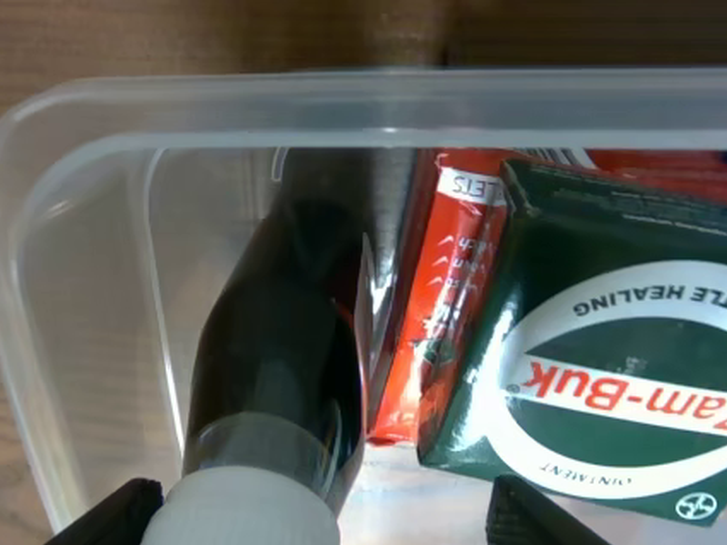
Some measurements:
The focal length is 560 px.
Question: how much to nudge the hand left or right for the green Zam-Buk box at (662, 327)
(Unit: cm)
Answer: right 5.9 centimetres

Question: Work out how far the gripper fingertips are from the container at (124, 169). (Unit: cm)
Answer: about 11.3 centimetres

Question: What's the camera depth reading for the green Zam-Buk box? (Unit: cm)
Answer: about 9.2 centimetres

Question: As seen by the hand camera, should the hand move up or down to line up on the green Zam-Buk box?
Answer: up

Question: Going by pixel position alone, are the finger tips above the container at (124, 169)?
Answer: no

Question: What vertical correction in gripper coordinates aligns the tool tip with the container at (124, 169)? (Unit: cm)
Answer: up 3.8 centimetres

